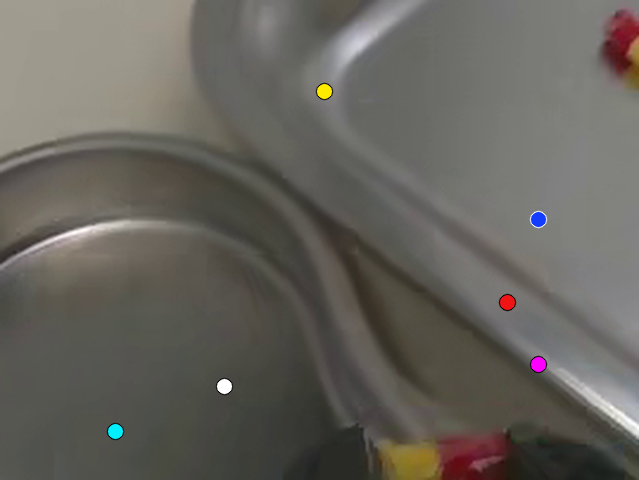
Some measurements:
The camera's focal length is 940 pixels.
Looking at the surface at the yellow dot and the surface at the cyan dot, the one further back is the surface at the yellow dot.
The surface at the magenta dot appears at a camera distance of 150 millimetres.
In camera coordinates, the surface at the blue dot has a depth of 190 millimetres.
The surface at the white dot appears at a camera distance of 168 millimetres.
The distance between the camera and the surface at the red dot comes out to 156 millimetres.
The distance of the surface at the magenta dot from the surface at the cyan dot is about 75 millimetres.
